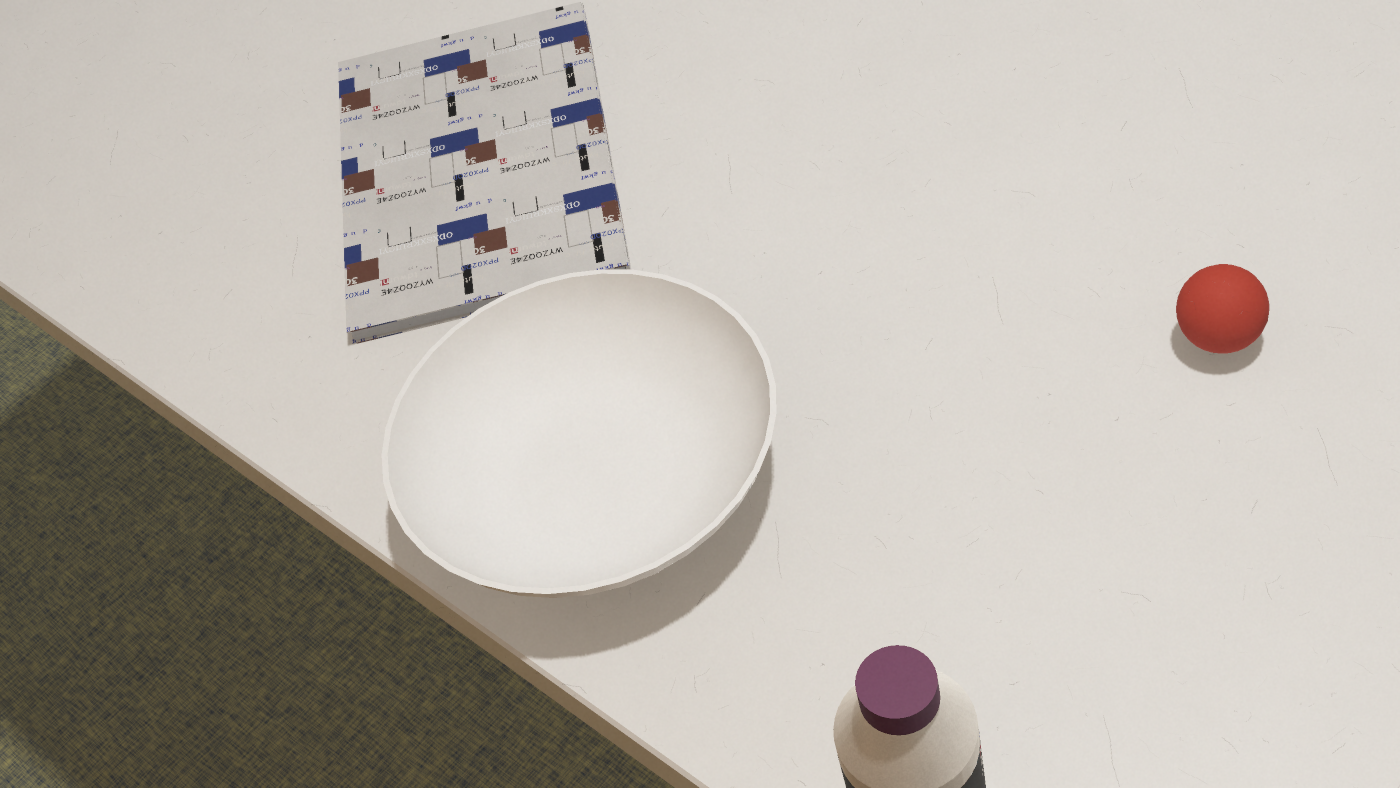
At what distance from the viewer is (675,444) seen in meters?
0.867

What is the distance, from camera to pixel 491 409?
2.923 ft

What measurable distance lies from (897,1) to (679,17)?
13.4cm

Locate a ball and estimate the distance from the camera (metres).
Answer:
(1222, 308), 0.815 metres

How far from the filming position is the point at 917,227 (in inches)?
36.74

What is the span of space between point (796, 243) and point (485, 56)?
25.7 centimetres

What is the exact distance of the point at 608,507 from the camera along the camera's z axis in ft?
2.792

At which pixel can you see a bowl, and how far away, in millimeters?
(579,433), 883 millimeters

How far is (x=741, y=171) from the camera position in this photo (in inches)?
38.73

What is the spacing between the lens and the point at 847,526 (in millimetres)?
824

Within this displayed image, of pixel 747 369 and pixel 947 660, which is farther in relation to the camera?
pixel 747 369

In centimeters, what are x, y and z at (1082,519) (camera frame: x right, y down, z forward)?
(17.6, 5.8, 80.3)

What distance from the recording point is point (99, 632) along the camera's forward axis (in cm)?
176.5

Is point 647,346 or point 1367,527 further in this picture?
point 647,346

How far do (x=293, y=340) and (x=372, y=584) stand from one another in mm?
811

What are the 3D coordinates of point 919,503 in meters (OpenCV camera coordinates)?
(0.103, 0.052, 0.824)

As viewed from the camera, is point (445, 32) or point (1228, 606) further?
point (445, 32)

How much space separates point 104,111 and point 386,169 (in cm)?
22.9

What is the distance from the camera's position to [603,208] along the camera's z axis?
3.182 ft
